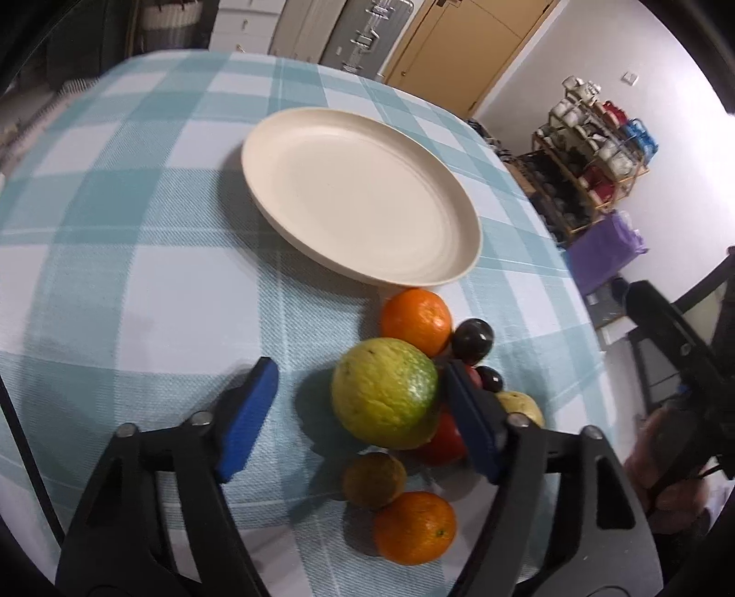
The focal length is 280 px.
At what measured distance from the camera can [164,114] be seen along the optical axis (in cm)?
19.1

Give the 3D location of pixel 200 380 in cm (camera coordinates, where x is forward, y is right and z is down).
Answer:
(11.6, -7.7, 4.5)

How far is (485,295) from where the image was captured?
25.1 cm

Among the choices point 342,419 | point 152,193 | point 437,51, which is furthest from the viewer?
point 437,51

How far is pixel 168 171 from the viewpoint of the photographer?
165 mm

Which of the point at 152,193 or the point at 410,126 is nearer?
the point at 152,193

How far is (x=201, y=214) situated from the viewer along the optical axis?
161mm

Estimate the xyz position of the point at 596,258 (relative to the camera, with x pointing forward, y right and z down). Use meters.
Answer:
(1.149, 1.309, -0.164)

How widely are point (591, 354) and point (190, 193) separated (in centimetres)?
54.0

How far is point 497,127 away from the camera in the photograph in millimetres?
2025

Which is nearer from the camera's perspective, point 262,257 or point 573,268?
point 262,257

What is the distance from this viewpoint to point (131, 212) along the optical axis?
0.14m

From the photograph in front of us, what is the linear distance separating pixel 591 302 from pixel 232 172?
188.2cm

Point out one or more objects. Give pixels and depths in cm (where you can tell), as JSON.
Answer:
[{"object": "yellow fruit", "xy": [521, 404], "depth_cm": 12.5}, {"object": "bench", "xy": [115, 285]}, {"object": "red tomato", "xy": [443, 438], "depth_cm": 12.2}]

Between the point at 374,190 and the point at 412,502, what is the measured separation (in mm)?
238

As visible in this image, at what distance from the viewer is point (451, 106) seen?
2.15 metres

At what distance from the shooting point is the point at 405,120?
0.41 meters

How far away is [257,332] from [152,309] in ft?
0.20
